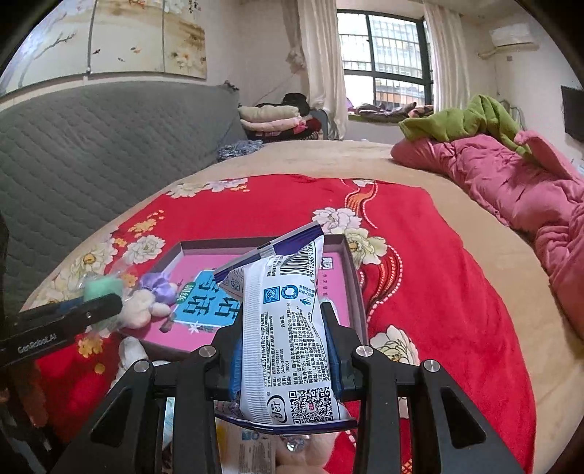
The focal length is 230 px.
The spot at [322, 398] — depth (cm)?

about 6.6 cm

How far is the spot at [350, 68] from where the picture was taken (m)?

about 2.485 m

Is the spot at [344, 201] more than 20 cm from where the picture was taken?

yes

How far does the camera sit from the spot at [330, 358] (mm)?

about 78 mm

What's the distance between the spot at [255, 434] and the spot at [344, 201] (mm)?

about 489 mm

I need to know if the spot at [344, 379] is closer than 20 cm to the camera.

yes

